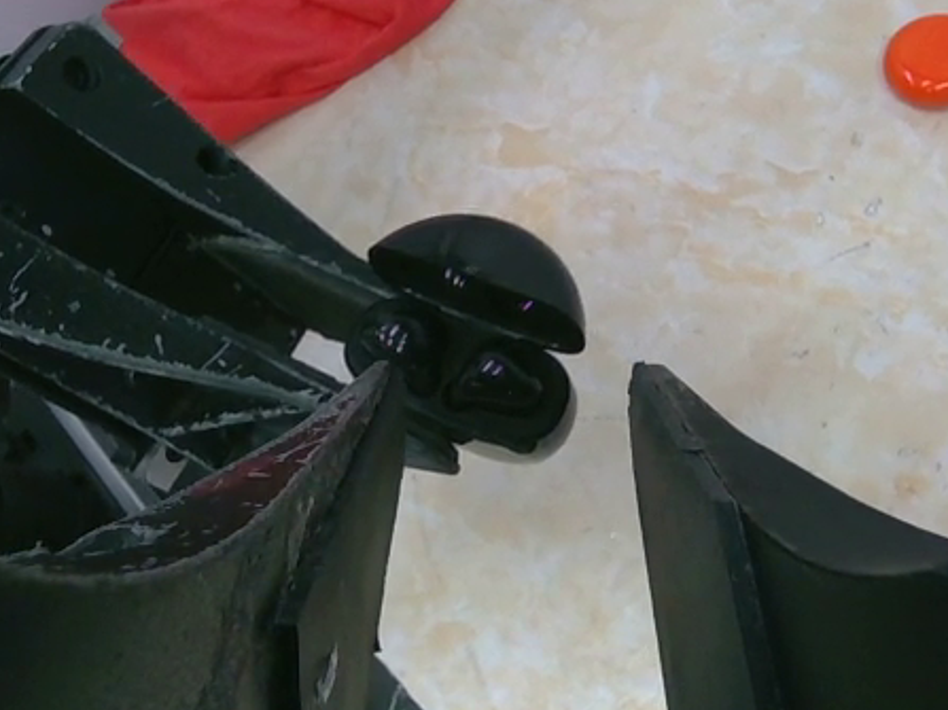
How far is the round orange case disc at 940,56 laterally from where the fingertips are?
Best guess: 19.5 cm right.
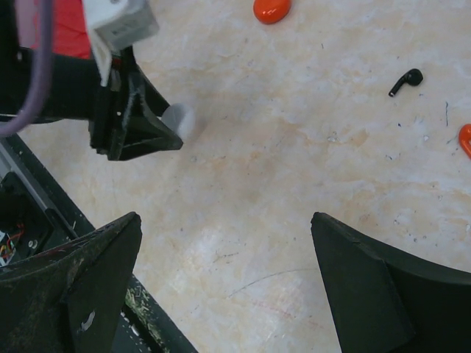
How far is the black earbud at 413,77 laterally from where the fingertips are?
Best guess: 17.6 cm right.
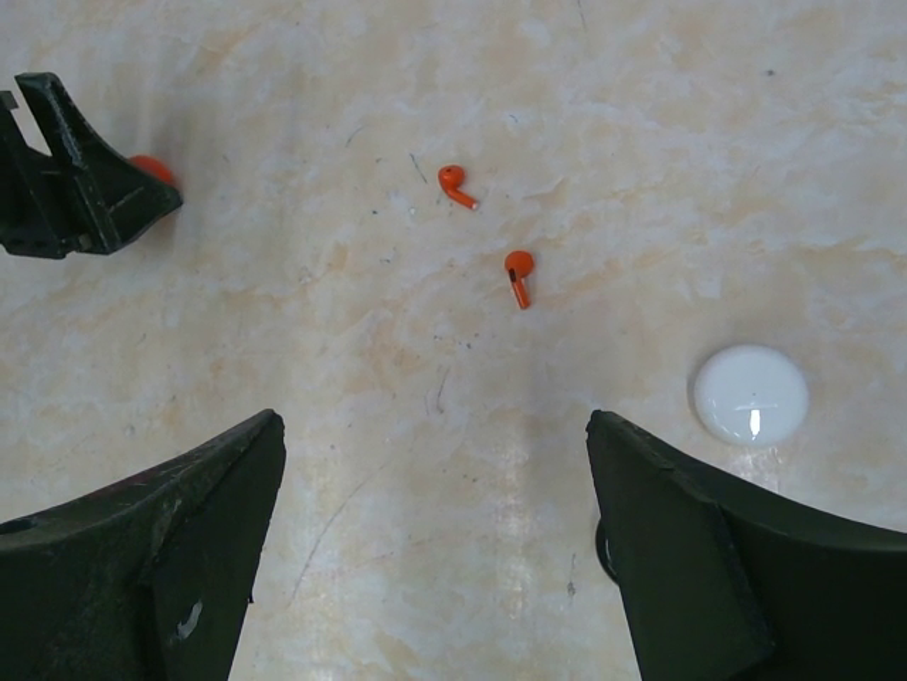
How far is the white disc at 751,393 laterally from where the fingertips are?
Best guess: 14.4 cm right.
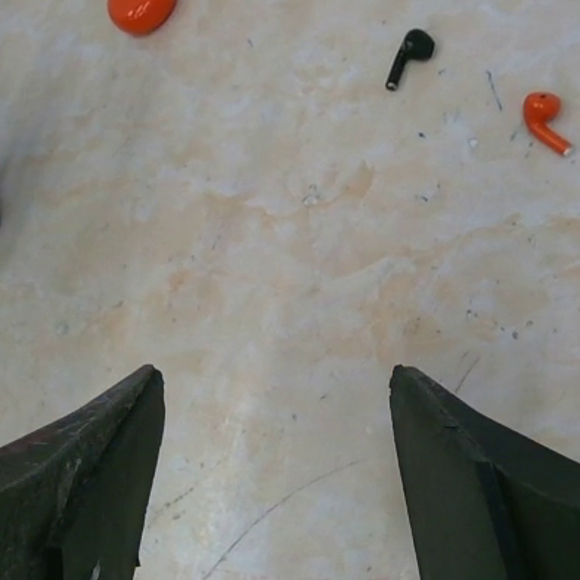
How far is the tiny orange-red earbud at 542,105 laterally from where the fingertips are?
Best guess: 11.2 cm right.
